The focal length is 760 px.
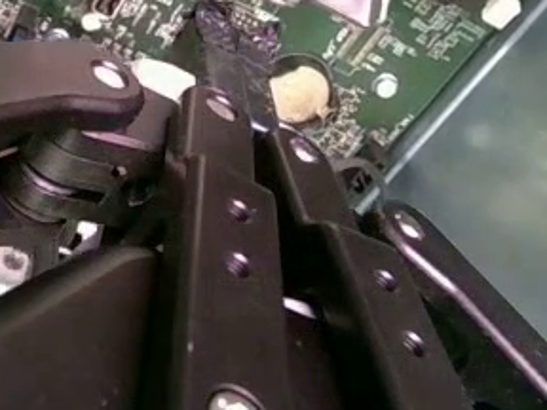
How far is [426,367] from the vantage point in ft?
0.29

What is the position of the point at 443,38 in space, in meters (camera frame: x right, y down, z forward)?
(0.050, -0.050, 0.230)

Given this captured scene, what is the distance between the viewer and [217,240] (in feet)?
0.28

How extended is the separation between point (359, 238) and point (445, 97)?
0.14 metres

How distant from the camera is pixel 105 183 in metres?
0.11

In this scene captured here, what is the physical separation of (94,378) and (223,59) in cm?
8.9

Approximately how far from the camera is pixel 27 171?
0.343 feet

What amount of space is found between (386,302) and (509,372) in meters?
0.02

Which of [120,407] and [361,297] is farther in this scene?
[361,297]

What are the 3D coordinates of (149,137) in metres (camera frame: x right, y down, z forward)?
(-0.019, -0.010, 0.114)

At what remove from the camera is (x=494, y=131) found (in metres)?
0.22

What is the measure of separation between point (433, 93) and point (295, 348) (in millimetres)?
167

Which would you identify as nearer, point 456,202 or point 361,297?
point 361,297

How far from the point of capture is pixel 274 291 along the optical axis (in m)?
0.09

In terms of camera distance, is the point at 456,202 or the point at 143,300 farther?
the point at 456,202

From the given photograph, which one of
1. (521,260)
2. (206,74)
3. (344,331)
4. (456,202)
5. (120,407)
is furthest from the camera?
(456,202)

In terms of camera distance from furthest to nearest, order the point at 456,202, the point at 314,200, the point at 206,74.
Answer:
the point at 456,202 > the point at 206,74 > the point at 314,200

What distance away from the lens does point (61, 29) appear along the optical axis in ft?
0.70

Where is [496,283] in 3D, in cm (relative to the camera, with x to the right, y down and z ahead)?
(5.3, 1.8, 19.7)

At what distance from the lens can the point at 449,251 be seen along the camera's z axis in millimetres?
125

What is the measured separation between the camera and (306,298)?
4.05 inches

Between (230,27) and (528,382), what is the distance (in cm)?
9.3

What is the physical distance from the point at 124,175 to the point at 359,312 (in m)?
0.04
